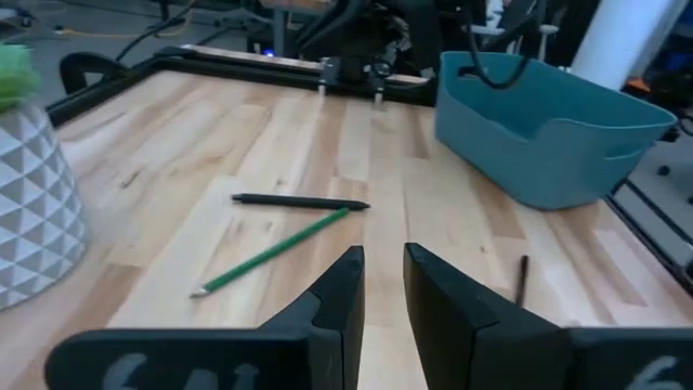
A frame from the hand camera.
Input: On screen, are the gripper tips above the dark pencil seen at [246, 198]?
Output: no
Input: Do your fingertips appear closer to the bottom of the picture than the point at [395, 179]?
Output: yes
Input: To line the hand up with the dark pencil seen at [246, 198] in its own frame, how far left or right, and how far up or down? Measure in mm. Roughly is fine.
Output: left by 120, down by 71
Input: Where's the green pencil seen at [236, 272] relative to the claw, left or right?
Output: left
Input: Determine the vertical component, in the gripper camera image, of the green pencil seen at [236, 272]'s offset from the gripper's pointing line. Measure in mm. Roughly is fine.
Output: down by 102
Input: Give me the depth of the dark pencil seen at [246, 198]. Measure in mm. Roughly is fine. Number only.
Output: 369
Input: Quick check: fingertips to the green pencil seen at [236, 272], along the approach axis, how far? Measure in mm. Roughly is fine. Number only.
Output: 155
